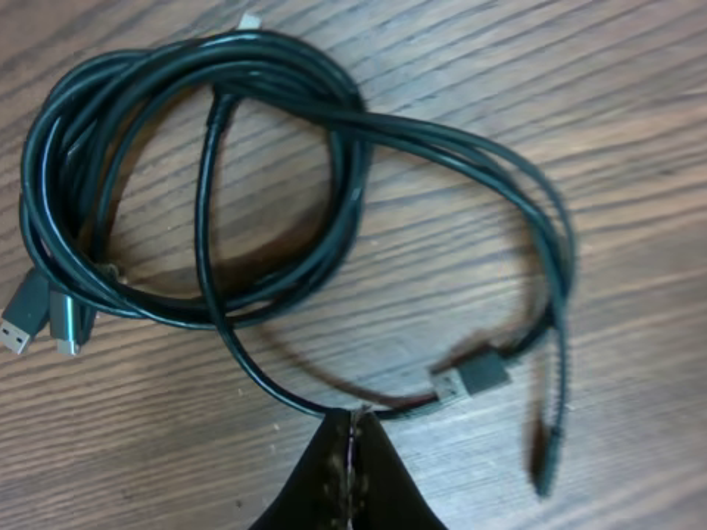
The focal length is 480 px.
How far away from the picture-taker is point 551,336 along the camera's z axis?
0.659 feet

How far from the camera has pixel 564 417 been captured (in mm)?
203

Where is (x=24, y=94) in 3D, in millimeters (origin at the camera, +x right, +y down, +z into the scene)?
(-120, -62, 174)

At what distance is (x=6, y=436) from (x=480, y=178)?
0.225 meters

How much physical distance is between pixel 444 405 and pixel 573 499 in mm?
83

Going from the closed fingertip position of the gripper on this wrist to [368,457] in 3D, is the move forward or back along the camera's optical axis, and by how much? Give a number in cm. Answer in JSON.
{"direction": "back", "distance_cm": 2.3}

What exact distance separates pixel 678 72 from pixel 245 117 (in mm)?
163

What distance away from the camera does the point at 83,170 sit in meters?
0.170

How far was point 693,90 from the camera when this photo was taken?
17.8 centimetres

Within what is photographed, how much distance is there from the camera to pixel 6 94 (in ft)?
0.572

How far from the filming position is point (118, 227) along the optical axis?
0.186 meters

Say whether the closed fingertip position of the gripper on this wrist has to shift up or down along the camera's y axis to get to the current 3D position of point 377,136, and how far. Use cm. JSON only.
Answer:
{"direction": "up", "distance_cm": 7.7}

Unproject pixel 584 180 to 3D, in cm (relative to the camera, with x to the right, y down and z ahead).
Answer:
(9.0, -3.3, 18.6)

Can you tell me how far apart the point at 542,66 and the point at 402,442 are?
16.3cm

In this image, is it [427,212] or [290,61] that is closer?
[290,61]

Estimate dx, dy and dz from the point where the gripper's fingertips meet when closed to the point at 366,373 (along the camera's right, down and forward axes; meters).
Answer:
(0.005, 0.012, 0.108)

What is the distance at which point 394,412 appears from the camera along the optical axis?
0.206 m

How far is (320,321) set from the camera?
0.647 feet

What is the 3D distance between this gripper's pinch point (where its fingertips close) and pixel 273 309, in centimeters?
9.8

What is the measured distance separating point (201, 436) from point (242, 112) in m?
0.137

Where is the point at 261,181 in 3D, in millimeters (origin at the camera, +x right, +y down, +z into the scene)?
(-35, -32, 183)

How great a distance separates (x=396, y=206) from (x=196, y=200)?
76 mm

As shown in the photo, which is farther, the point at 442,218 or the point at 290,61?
the point at 442,218

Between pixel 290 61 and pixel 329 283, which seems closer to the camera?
pixel 290 61

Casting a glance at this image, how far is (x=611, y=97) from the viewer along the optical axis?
0.179 meters
